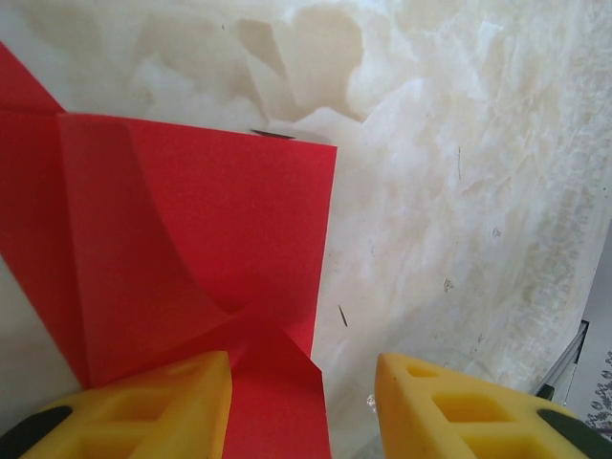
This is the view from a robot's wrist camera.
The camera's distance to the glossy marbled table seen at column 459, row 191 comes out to 6 inches.
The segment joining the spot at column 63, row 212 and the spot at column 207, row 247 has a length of 1 inch.
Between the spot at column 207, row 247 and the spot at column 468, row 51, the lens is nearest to the spot at column 207, row 247.
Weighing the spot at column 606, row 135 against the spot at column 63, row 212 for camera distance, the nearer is the spot at column 63, row 212.
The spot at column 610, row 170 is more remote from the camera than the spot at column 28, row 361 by 13 inches.
